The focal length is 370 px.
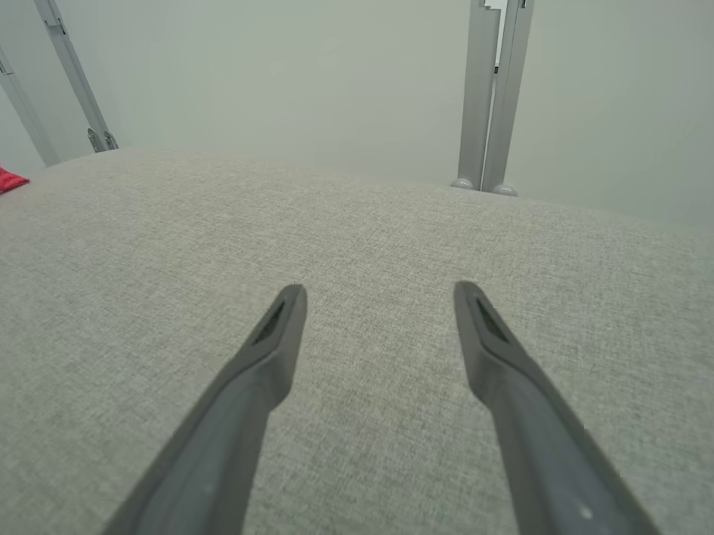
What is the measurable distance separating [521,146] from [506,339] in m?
0.517

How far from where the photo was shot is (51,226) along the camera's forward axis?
26.7 centimetres

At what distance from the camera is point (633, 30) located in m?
0.392

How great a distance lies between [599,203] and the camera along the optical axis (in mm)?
509

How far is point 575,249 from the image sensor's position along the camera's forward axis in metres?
0.201

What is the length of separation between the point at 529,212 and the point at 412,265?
0.357 feet

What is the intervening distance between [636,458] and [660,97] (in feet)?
1.574

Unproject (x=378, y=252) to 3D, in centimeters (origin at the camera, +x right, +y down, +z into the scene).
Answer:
(1.2, -0.8, 20.6)

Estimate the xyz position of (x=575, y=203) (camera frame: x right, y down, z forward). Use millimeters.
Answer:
(315, -93, 527)

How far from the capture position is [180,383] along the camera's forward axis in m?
0.144

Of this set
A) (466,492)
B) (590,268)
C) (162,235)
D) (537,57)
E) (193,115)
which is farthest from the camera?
(193,115)

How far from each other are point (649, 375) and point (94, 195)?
386 millimetres

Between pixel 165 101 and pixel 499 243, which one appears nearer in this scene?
pixel 499 243

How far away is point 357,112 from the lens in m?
0.620

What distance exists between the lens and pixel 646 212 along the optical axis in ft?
1.588

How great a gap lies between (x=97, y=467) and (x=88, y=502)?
1.1 centimetres

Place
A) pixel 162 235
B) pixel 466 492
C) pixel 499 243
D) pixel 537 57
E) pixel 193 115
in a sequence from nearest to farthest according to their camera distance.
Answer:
pixel 466 492
pixel 499 243
pixel 162 235
pixel 537 57
pixel 193 115

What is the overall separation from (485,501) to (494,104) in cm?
52.5

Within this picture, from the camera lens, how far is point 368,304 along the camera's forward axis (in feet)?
0.561

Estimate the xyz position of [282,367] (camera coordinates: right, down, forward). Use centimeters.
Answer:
(-1.7, 2.2, 8.3)

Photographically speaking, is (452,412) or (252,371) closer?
(252,371)

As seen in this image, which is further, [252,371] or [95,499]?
[95,499]

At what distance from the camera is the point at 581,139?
0.478 metres
